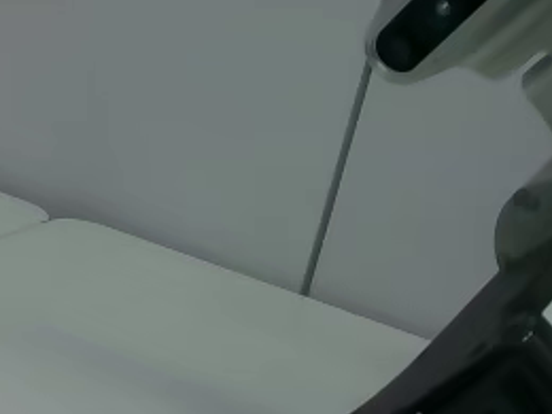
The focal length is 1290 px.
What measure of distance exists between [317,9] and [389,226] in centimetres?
15.0

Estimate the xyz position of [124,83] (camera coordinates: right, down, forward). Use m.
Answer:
(-0.106, -0.086, 0.900)

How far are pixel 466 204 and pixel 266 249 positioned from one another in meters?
0.139

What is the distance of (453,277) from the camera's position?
0.859 meters

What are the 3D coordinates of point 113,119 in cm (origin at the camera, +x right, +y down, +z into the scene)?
(-11.4, -6.2, 90.7)

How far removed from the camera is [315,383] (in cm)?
72.2

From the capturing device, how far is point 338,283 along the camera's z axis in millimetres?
881

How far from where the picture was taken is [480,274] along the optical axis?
853 millimetres

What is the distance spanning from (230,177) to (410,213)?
12.6cm

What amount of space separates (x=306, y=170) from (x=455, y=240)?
108 millimetres

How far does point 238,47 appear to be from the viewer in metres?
0.872

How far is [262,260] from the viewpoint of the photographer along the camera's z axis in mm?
893

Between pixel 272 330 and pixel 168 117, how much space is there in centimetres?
18.6

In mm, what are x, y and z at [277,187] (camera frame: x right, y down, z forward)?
(1, -13, 882)

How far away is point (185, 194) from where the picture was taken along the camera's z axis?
0.901 metres

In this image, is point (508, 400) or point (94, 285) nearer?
point (508, 400)

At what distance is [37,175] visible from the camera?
0.930 m

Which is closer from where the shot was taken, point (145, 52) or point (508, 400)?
point (508, 400)

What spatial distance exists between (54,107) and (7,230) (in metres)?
0.117

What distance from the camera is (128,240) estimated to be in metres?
0.894
